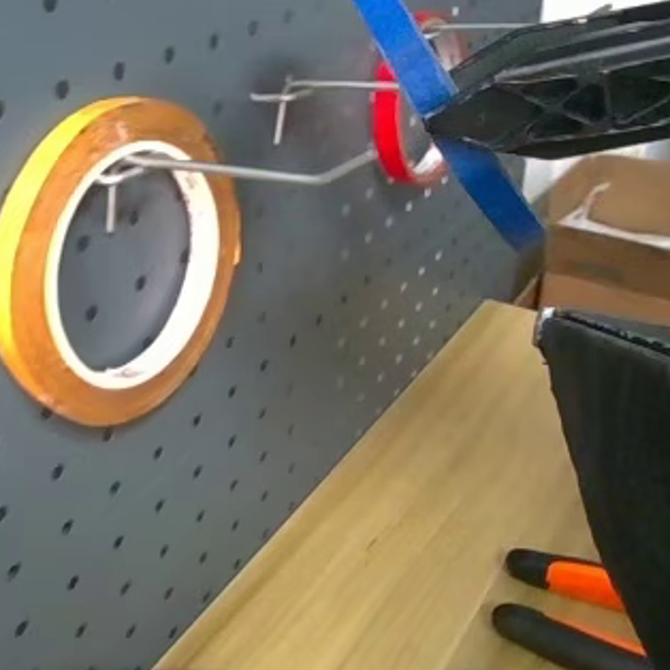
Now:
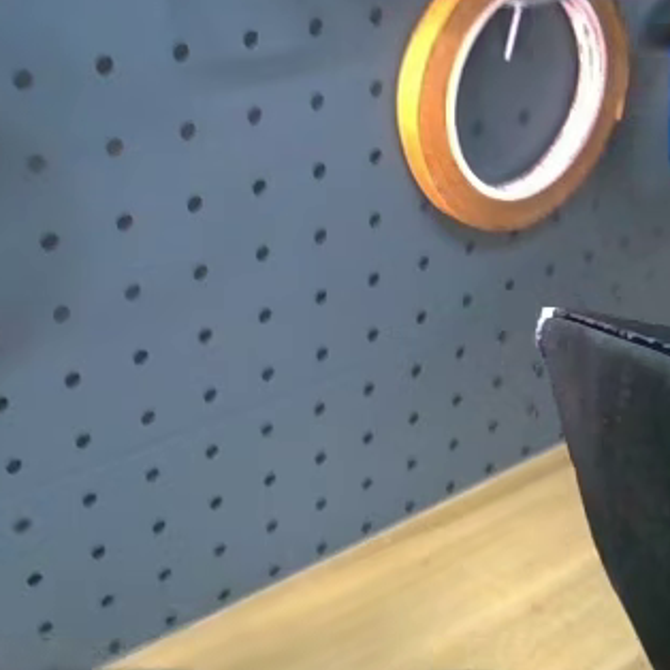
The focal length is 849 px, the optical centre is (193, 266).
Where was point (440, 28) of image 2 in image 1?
[24, 223]
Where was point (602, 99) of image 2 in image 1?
[219, 246]
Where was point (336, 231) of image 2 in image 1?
out of view
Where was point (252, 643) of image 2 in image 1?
out of view
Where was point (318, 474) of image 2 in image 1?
out of view
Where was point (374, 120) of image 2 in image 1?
out of view
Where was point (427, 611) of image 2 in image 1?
out of view
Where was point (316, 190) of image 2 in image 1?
out of view
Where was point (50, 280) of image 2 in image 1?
out of view
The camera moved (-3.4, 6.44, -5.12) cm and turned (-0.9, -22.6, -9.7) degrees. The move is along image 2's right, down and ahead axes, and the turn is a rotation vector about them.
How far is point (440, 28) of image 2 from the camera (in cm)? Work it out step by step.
In image 1: (24, 223)
Lens distortion: small
Without the rotation = (24, 223) rotated by (0.9, 22.6, 9.7) degrees = (373, 210)
Disparity in y = 210 − 28 = 182 px
Pixels from centre = 210 − 266 = -56 px
Depth = (focal length × move down − pixels from centre × move ahead) / disparity = (849 × 6.44 − (-56) × (-5.12)) / 182 = (5467.56 − 286.72) / 182 = 5180.84 / 182 = 28.5 cm
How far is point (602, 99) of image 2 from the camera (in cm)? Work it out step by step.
In image 1: (219, 246)
Lens distortion: small
Without the rotation = (219, 246) rotated by (0.9, 22.6, 9.7) degrees = (580, 266)
Disparity in y = 266 − 99 = 167 px
Pixels from centre = 266 − 266 = 0 px
Depth = (focal length × move down − pixels from centre × move ahead) / disparity = (849 × 6.44 − 0 × (-5.12)) / 167 = (5467.56 − 0) / 167 = 5467.56 / 167 = 32.7 cm
